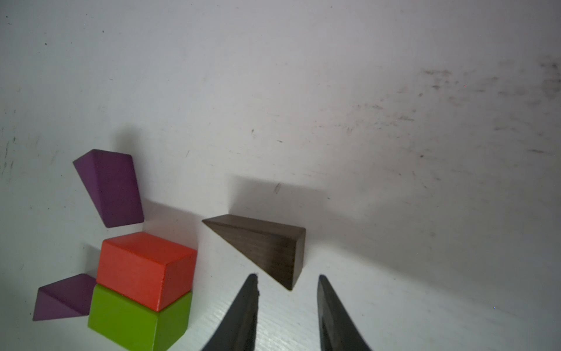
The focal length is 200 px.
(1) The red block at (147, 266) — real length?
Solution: close to 2.6 inches
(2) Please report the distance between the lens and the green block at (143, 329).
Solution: Around 5.0 inches.
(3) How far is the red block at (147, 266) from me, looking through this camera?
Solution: The camera is 5.0 inches from the red block at (147, 266).
